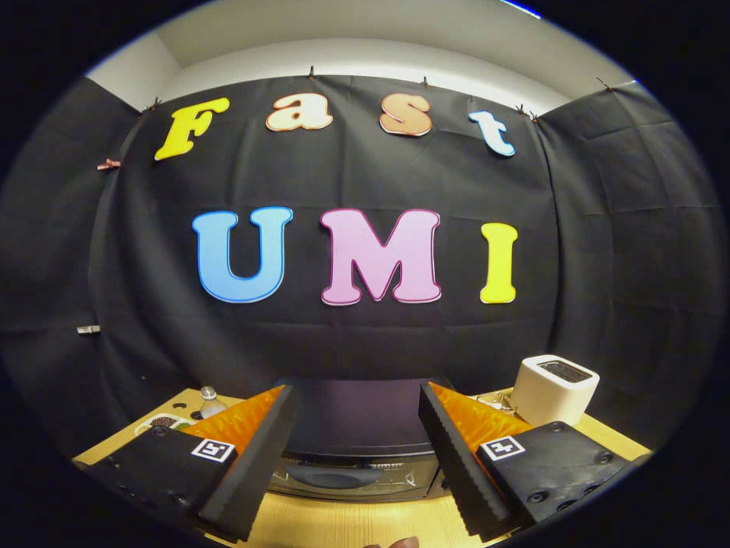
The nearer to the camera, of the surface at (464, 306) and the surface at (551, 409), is the surface at (551, 409).
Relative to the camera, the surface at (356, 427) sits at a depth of 26 cm.
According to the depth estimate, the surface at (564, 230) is 82 cm from the camera.
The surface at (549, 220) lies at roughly 84 cm from the camera.
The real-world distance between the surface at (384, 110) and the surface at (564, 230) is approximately 90 cm.
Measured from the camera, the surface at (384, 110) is 79 cm away.
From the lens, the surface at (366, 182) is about 76 cm away.
